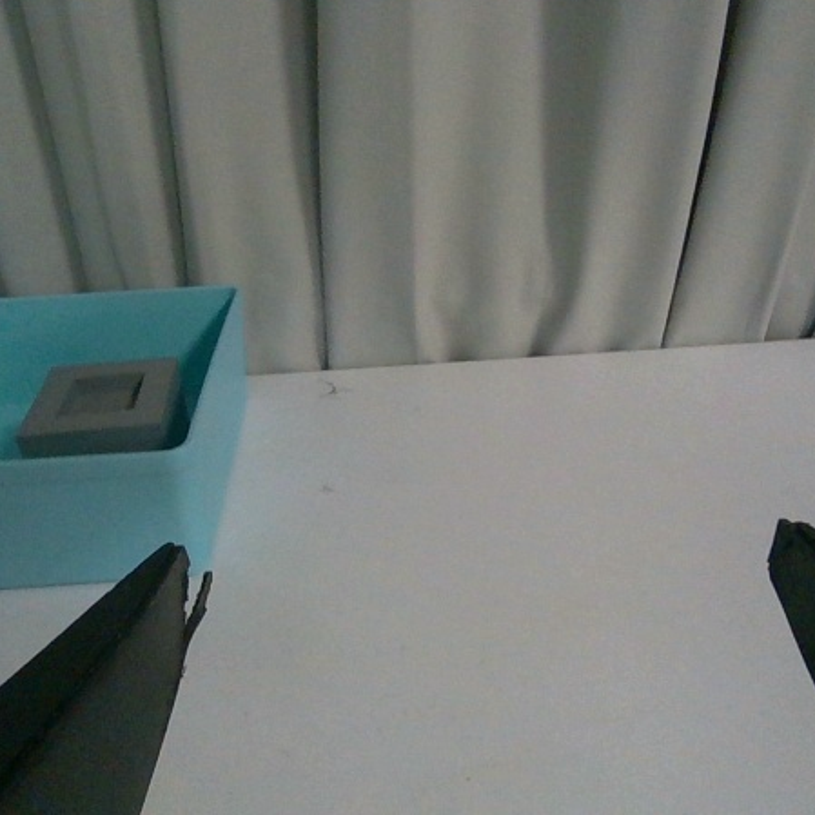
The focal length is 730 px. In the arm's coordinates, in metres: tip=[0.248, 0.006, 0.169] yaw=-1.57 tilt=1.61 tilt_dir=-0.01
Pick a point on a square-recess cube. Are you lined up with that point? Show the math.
Square-recess cube: pixel (104, 409)
Where the gripper would land, going straight down: below the image
Gap right in the image ≈ -0.203 m
Gap up in the image ≈ 0.336 m
Image right, in the arm's axes = (cos(yaw), sin(yaw)) = (cos(-1.57), sin(-1.57)) = (0.001, -1.000)
Image up, in the arm's axes = (-sin(yaw), cos(yaw)) = (1.000, 0.001)
Move = gap right * image right + gap up * image up = -0.203 * (0.001, -1.000) + 0.336 * (1.000, 0.001) = (0.336, 0.203) m
Target = tip + move = (0.248, 0.006) + (0.336, 0.203) = (0.584, 0.209) m
Length of the move = sqrt(0.336^2 + 0.203^2) = 0.393 m
Lined up (within 0.02 m)? 0.393 >= 0.02, so no
